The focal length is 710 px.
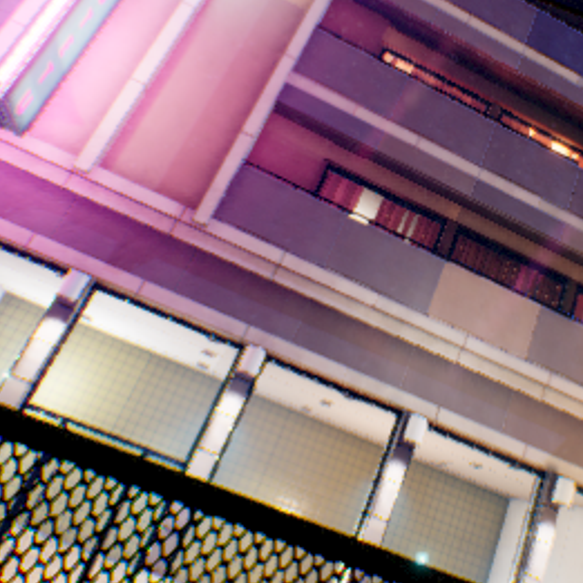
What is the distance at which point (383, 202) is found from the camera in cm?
1463

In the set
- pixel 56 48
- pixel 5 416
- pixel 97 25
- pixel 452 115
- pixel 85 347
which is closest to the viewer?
pixel 5 416

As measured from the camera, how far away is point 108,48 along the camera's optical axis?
41.7ft

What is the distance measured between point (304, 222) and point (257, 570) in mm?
9995

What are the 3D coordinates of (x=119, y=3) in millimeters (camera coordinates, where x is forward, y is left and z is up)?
(12504, 2861, 4945)

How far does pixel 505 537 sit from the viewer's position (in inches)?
760

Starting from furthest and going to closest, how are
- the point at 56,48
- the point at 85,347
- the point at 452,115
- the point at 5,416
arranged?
the point at 85,347 > the point at 452,115 > the point at 56,48 > the point at 5,416

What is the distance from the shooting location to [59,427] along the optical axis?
211 cm

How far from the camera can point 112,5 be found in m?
12.3

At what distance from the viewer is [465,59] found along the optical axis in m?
15.0

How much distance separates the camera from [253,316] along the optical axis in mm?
12281

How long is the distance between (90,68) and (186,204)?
2.83m

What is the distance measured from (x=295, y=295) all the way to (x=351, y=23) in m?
6.39

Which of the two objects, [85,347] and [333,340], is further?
[85,347]

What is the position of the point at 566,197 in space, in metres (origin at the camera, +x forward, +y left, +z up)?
(13.41, -5.45, 1.84)

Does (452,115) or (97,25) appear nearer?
(97,25)

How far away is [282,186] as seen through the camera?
12546 millimetres

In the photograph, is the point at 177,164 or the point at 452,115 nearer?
the point at 177,164

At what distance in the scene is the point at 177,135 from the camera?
1262cm

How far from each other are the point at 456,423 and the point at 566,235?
13.8 feet

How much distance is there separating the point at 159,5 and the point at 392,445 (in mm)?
8725

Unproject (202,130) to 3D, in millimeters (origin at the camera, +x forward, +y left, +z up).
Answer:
(12703, 1477, 2823)

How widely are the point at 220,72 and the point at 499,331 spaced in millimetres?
6848
